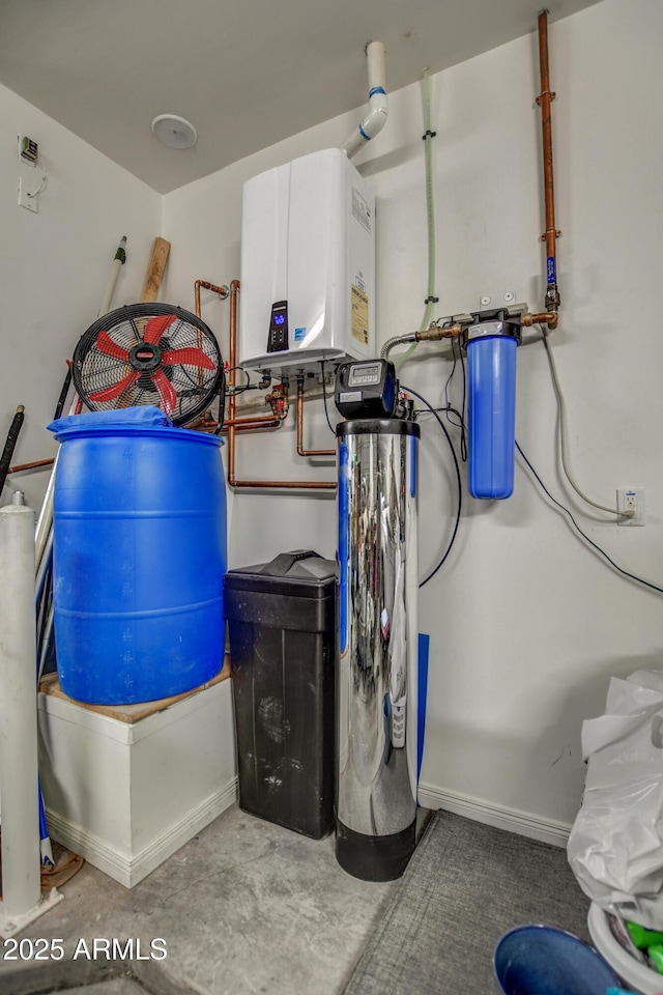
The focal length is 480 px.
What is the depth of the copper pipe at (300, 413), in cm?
182.3
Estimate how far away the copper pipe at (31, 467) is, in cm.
181.6
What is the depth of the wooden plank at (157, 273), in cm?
225.2
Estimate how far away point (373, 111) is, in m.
1.581
